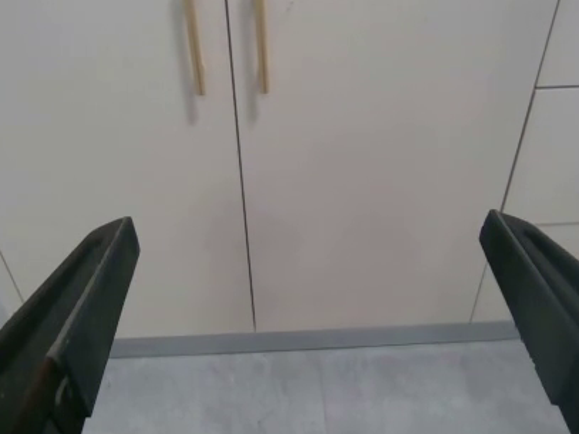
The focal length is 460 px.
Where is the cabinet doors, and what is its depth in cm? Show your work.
Position in the image: (394, 158)
Edges: (243, 159), (511, 159)
Size in the image = 511 − 243 = 268 px
Physical size ≈ 39.0 cm
Depth = focal length × physical size ÷ size in the image = 460 × 39.0 ÷ 268 = 66.9 cm
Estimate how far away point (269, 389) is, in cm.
90.1
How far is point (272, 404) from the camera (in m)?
0.88
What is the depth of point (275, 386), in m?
0.91
